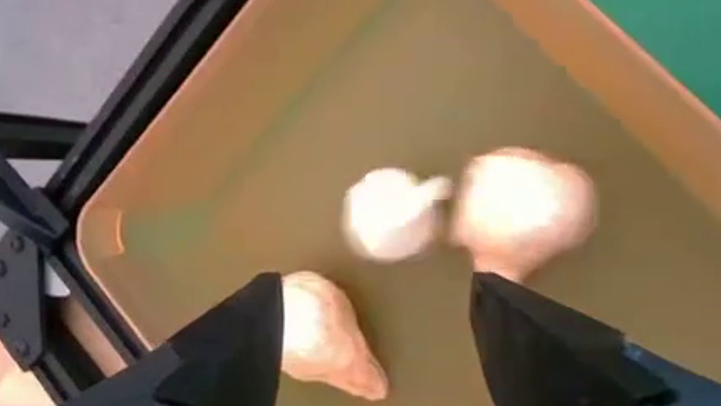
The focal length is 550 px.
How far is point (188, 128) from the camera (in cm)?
20.5
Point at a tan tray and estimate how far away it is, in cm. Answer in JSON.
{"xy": [413, 54], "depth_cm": 22.2}
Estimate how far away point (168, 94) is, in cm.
24.4
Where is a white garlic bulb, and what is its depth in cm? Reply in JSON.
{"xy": [389, 223], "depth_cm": 20.7}
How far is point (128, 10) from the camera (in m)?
1.281
